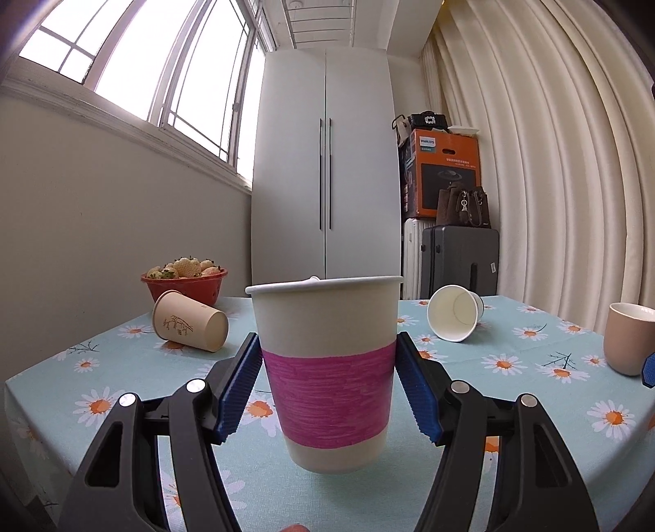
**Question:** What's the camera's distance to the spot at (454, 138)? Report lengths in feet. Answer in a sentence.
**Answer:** From the lens, the spot at (454, 138) is about 4.0 ft away.

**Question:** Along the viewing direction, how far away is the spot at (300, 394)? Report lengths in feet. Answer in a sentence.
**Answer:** The distance between the lens and the spot at (300, 394) is 0.3 ft.

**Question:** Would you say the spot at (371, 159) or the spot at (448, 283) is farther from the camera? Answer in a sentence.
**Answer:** Of the two, the spot at (371, 159) and the spot at (448, 283), the farther is the spot at (371, 159).

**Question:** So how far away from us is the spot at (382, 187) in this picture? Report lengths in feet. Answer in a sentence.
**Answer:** The estimated depth of the spot at (382, 187) from the camera is 5.2 ft.

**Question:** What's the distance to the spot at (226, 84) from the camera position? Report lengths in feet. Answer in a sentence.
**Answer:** From where the picture was taken, the spot at (226, 84) is about 3.8 ft away.

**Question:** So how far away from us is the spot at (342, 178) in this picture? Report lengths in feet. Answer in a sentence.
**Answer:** From the viewpoint of this photo, the spot at (342, 178) is 5.2 ft away.

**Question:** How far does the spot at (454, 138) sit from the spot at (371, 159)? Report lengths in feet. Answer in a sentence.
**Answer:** Going straight from the spot at (371, 159) to the spot at (454, 138) covers 1.9 ft.

